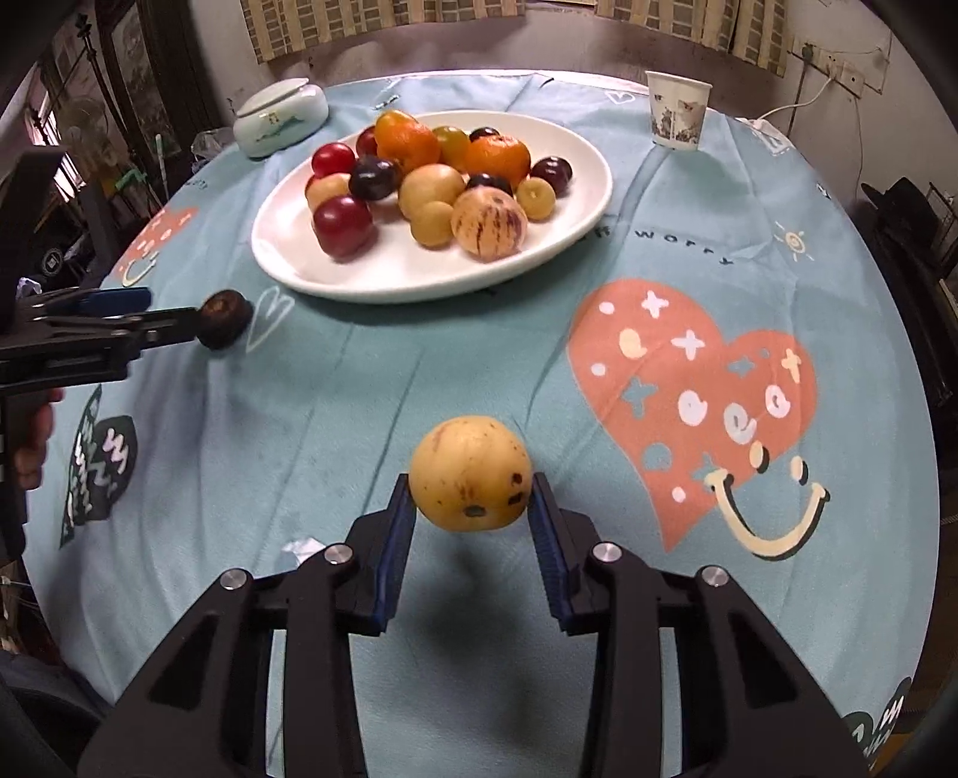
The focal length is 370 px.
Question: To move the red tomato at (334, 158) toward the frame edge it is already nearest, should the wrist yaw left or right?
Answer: right

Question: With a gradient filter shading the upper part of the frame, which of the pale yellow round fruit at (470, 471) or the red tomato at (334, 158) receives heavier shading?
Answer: the red tomato

